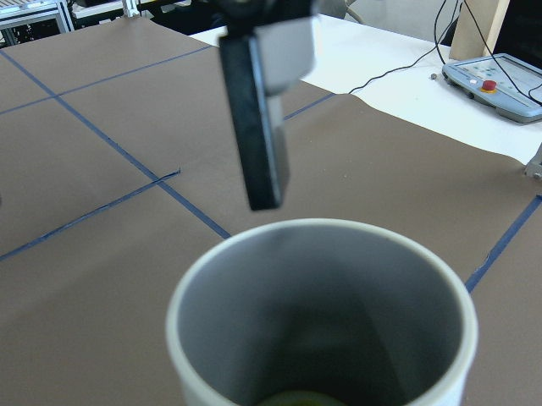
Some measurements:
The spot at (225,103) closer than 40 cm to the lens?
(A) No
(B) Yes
(A)
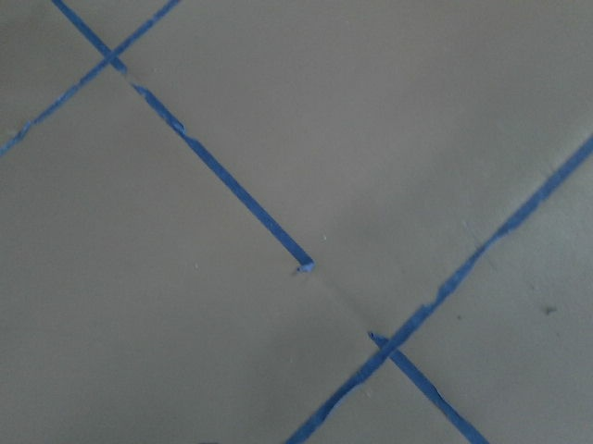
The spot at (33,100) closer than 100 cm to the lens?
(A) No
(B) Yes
(B)
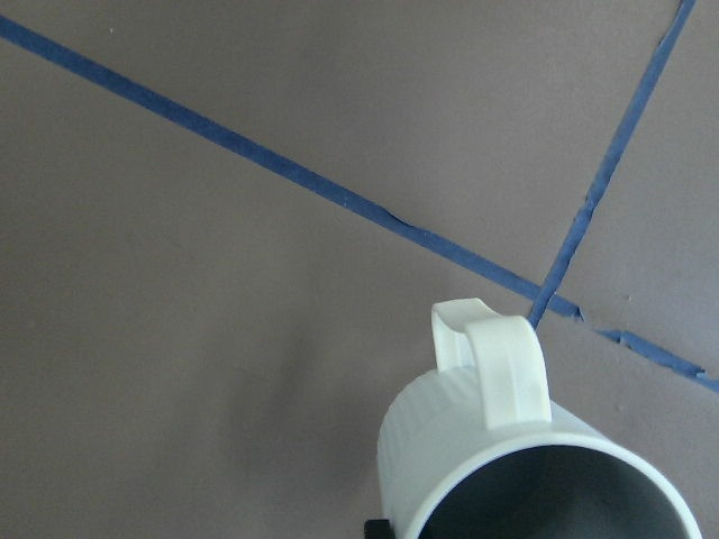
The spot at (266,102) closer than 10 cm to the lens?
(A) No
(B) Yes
(A)
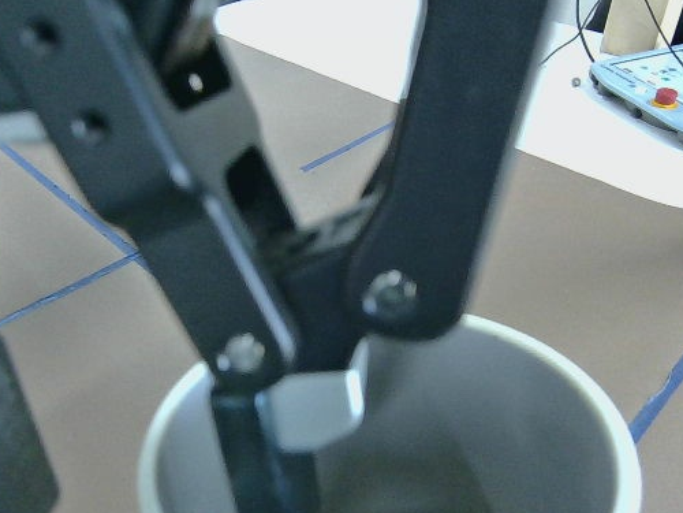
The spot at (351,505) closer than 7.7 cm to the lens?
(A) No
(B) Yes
(A)
